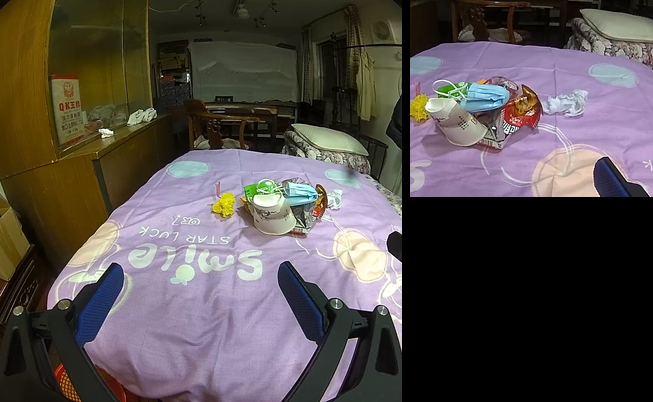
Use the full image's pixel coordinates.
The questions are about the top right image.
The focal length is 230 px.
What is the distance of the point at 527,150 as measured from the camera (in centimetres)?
36.6

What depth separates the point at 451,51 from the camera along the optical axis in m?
0.78

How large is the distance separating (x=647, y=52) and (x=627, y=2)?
1588 mm

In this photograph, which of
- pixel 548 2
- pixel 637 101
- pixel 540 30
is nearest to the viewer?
pixel 637 101

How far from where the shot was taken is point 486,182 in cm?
30.2

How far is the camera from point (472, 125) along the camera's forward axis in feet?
1.12

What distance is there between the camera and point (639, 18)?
143.1cm

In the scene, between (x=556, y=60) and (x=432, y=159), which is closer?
(x=432, y=159)

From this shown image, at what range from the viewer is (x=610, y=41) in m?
1.30

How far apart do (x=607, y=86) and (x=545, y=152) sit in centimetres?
30.4

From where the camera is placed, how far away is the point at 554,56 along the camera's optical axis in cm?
75.1

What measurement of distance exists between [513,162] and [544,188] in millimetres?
70

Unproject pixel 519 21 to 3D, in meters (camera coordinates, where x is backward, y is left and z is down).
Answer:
(-3.057, 0.151, -1.080)

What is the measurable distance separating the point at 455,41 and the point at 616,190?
1439mm

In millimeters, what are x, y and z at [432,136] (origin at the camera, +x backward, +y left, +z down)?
(-376, 176, 70)

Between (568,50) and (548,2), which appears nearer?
(568,50)

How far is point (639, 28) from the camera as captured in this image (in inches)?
53.48

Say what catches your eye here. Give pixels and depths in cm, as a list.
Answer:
- tipped white paper cup [461,125]: 33.2 cm
- red snack wrapper [520,117]: 37.2 cm
- crumpled white tissue [566,103]: 46.2 cm
- yellow flower-like scrap [418,109]: 40.1 cm
- blue face mask [485,97]: 33.1 cm
